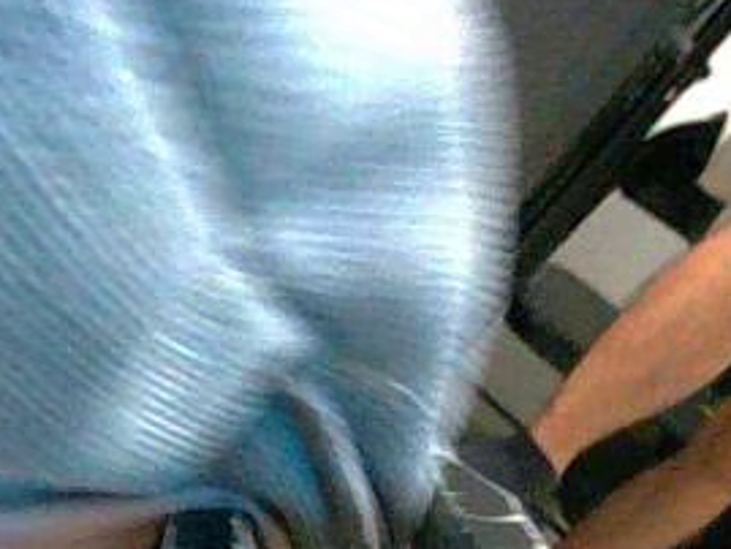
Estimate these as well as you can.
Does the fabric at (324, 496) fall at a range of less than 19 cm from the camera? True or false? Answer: True
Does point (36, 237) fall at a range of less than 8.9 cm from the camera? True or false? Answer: True
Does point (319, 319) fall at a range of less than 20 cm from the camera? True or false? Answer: True
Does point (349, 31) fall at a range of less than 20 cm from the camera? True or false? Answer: True
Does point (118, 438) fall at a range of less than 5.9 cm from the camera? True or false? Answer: False
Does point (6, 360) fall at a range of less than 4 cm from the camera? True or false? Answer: False
